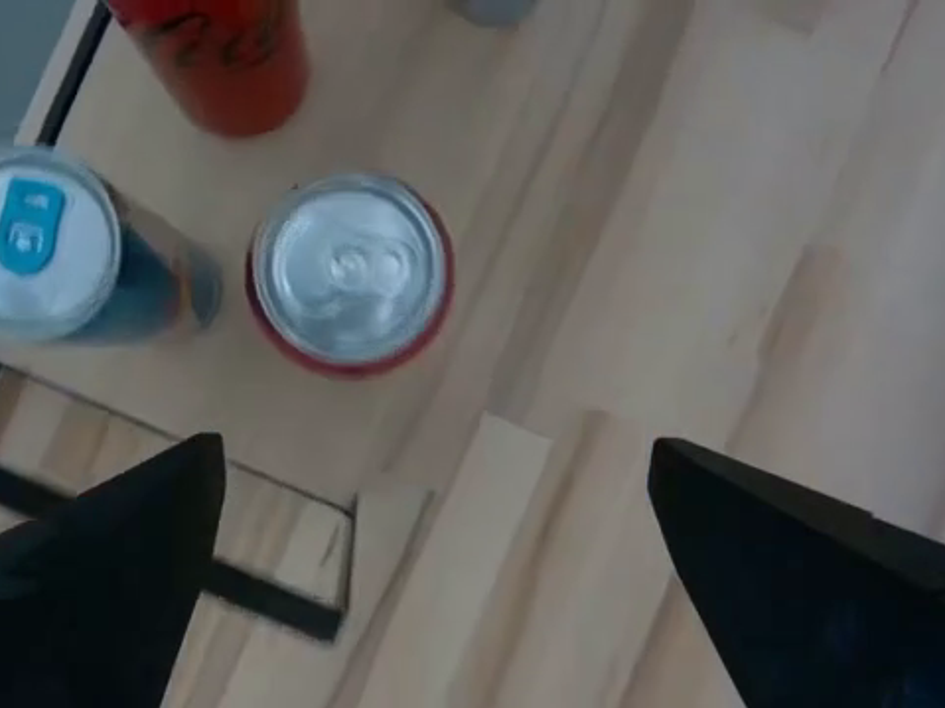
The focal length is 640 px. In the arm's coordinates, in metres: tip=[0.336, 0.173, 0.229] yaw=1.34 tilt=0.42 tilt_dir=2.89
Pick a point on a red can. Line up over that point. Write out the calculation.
Red can: at (350, 271)
Where the gripper would land: (415, 429)
Error right in the picture ~ -0.023 m
Error up in the picture ~ 0.050 m
Picture right, in the arm's axes = (cos(yaw), sin(yaw)) = (cos(1.34), sin(1.34)) = (0.229, 0.973)
Picture up, in the arm's axes = (-sin(yaw), cos(yaw)) = (-0.973, 0.229)
Move = error right * picture right + error up * picture up = -0.023 * (0.229, 0.973) + 0.050 * (-0.973, 0.229) = (-0.054, -0.011) m
Goal = tip + move = (0.336, 0.173) + (-0.054, -0.011) = (0.282, 0.162) m
Length of the move = sqrt((-0.054)**2 + (-0.011)**2) = 0.055 m
Lined up to begin with (within 0.02 m)? 0.055 >= 0.02, so no
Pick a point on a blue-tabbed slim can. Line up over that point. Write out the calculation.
Blue-tabbed slim can: at (28, 243)
Where the gripper would land: (415, 429)
Error right in the picture ~ -0.107 m
Error up in the picture ~ 0.054 m
Picture right, in the arm's axes = (cos(yaw), sin(yaw)) = (cos(1.34), sin(1.34)) = (0.229, 0.973)
Picture up, in the arm's axes = (-sin(yaw), cos(yaw)) = (-0.973, 0.229)
Move = error right * picture right + error up * picture up = -0.107 * (0.229, 0.973) + 0.054 * (-0.973, 0.229) = (-0.077, -0.092) m
Goal = tip + move = (0.336, 0.173) + (-0.077, -0.092) = (0.259, 0.081) m
Length of the move = sqrt((-0.077)**2 + (-0.092)**2) = 0.120 m
Lined up to begin with (within 0.02 m)? 0.120 >= 0.02, so no
